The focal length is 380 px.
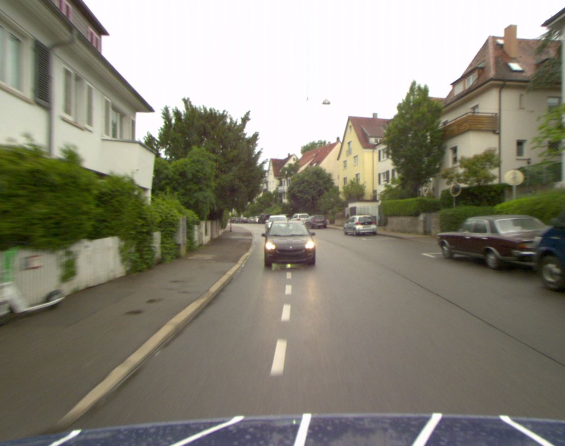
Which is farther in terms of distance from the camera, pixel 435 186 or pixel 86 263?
pixel 435 186

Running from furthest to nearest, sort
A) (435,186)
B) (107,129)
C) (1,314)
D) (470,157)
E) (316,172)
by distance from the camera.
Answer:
(316,172) → (435,186) → (470,157) → (107,129) → (1,314)

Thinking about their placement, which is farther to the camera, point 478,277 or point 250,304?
point 478,277

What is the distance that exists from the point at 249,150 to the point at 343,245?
29.2 feet

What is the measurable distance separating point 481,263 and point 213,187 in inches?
534

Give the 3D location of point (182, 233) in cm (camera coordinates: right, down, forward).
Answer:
(-344, 38, 1372)

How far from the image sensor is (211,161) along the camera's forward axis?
23868mm

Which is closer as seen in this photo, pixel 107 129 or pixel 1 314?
pixel 1 314

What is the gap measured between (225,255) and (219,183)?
756 centimetres

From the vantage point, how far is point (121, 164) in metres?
14.1

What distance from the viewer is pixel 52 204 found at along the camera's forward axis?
22.4 feet

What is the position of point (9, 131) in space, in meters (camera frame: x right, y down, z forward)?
(-5.92, -2.00, 8.87)

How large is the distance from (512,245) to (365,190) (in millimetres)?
39333

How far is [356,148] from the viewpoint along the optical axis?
5857 centimetres

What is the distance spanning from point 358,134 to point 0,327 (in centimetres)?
5659

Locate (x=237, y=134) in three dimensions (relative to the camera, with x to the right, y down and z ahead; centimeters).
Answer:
(-286, -589, 2605)

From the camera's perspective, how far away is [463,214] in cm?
1997

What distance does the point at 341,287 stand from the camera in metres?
9.08

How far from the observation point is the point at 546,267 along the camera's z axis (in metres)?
7.17

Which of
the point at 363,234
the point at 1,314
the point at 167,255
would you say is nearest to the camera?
the point at 1,314

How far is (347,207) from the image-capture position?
153 ft

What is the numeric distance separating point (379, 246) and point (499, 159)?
28.9 ft

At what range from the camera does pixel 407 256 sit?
1427 centimetres
